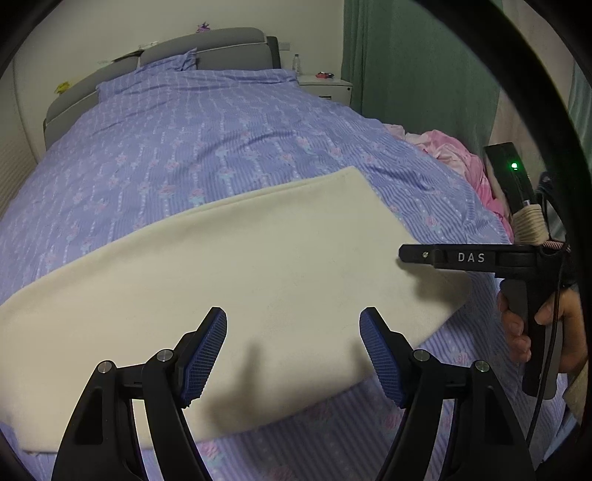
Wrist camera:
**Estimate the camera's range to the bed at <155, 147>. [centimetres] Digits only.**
39.5

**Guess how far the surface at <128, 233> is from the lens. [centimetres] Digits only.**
25.3

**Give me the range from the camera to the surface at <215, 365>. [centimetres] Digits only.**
16.2

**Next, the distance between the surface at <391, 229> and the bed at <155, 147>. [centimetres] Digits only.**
48.7

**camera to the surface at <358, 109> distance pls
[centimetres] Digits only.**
138.7

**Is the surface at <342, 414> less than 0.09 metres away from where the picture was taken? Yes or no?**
no

